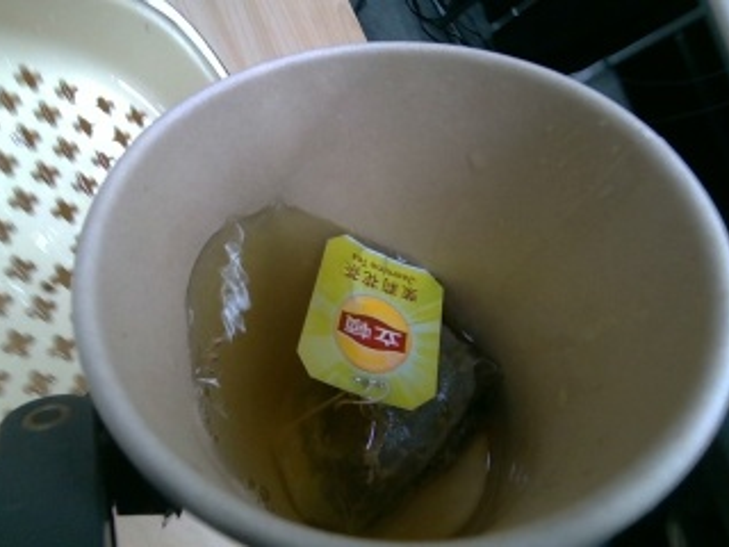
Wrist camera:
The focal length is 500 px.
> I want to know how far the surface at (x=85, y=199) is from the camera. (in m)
0.147m
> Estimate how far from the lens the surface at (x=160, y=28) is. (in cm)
15.4cm
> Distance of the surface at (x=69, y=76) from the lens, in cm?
15.3cm
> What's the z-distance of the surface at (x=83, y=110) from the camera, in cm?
15.4cm
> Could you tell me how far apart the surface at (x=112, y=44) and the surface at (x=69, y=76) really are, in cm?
1.8cm
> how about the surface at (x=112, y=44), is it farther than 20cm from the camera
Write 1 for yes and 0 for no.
0
